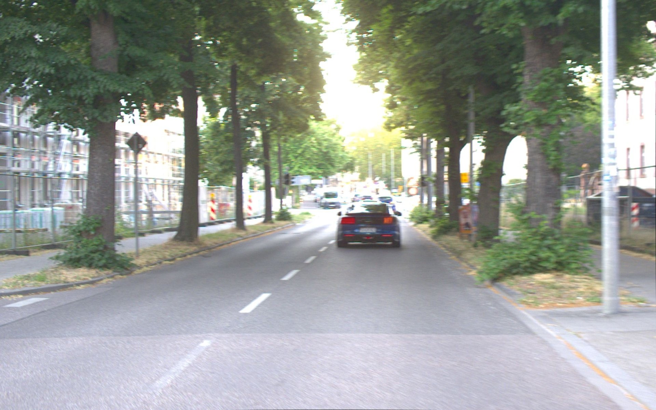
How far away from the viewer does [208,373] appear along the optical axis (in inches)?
384

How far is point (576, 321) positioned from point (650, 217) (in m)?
21.3

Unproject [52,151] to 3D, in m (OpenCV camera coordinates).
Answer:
(-14.03, -2.54, 60.17)

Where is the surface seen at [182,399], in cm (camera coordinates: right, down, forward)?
(-104, 143, 851)

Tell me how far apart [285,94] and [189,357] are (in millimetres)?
47862

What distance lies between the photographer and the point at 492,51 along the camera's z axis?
92.4 ft

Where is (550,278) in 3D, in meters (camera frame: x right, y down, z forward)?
(3.44, 1.18, 17.88)

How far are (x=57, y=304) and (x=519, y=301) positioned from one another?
6.57m

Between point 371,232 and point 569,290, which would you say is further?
point 371,232

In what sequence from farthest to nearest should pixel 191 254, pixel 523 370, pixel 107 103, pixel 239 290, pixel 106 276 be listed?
pixel 191 254, pixel 107 103, pixel 106 276, pixel 239 290, pixel 523 370

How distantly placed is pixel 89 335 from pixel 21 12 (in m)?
13.5

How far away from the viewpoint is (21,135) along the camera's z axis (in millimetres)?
59204

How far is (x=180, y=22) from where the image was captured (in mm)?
26608

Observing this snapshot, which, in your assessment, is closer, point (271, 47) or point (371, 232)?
point (371, 232)

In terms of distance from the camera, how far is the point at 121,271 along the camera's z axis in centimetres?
2306

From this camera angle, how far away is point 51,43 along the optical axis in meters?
23.3

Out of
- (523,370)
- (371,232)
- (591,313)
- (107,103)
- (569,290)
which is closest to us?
(523,370)

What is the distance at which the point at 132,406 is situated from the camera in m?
8.19

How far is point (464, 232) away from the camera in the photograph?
133 feet

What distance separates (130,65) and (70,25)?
5.82 feet

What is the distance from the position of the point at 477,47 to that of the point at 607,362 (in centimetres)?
1924

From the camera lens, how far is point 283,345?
11262 millimetres

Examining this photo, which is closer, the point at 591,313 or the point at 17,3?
the point at 591,313
